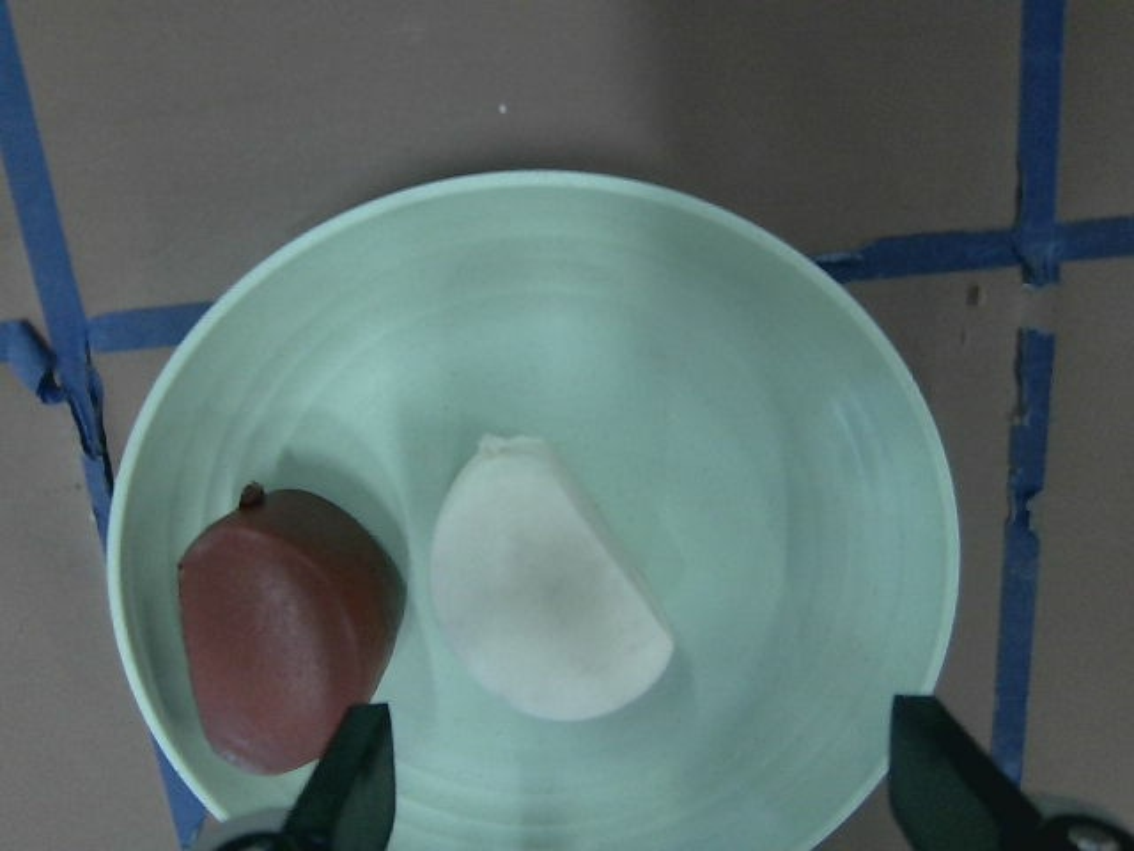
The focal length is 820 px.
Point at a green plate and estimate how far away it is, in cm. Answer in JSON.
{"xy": [782, 390], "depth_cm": 20.0}
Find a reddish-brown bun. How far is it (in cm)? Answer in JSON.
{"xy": [284, 649], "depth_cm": 17.9}
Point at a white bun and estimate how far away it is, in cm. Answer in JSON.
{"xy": [548, 601], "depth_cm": 18.5}
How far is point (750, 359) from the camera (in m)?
0.198
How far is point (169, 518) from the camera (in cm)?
19.2
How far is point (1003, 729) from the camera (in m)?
0.240
